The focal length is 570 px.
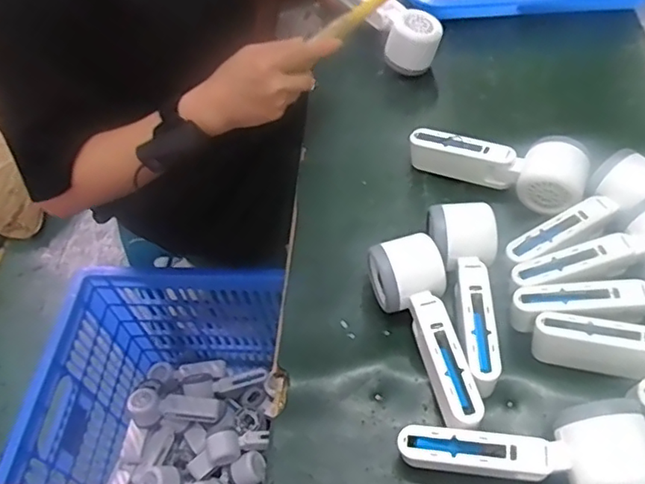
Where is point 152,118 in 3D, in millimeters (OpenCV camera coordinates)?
(-174, -127, 584)

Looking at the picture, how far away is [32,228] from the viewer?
1.45m

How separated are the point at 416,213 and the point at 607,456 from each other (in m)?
0.27

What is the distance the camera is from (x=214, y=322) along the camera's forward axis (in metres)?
1.08

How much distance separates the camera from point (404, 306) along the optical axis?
18.77 inches

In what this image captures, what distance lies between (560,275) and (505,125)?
0.746 feet

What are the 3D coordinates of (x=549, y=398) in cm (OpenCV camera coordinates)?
(17.5, 12.1, 43.9)

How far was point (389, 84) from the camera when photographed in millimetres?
670

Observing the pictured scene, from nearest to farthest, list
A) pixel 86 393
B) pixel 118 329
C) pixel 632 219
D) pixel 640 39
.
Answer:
pixel 632 219 < pixel 640 39 < pixel 86 393 < pixel 118 329

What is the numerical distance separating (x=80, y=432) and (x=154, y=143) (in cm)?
58.6

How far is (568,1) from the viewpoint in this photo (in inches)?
28.24

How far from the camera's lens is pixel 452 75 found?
66.7 cm

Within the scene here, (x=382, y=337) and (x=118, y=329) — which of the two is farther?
(x=118, y=329)

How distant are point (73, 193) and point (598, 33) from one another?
0.64 m

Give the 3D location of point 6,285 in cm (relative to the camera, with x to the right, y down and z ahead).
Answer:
(-77.5, 10.7, 139.4)

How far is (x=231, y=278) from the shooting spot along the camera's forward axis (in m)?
0.95

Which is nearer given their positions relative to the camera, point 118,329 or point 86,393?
point 86,393

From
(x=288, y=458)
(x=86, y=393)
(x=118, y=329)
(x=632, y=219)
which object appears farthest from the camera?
(x=118, y=329)

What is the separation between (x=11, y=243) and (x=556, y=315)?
1.40m

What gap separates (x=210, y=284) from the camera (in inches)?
37.82

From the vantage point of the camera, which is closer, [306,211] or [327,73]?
[306,211]

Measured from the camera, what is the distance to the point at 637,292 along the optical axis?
44.2 centimetres

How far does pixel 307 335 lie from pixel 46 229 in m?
1.20
